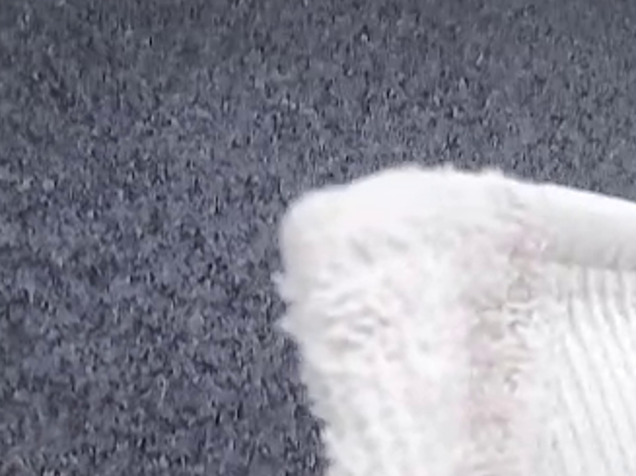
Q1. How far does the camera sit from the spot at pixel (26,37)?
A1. 25.8 cm

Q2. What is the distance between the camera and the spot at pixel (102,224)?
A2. 24.1 cm

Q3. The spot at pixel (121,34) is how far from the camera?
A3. 26.7 cm

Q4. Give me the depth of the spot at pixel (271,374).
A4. 23.6 cm

